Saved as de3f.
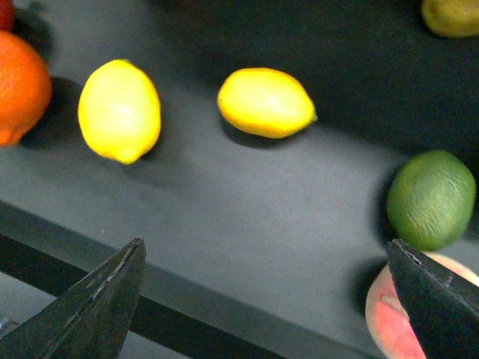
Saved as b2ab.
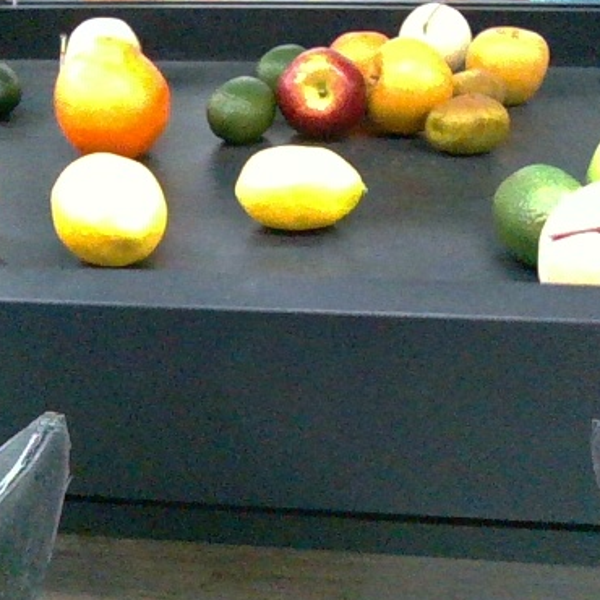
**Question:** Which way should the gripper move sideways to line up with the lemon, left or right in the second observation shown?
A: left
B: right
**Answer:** A

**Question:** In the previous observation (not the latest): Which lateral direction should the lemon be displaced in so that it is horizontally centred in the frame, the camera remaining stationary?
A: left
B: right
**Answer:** B

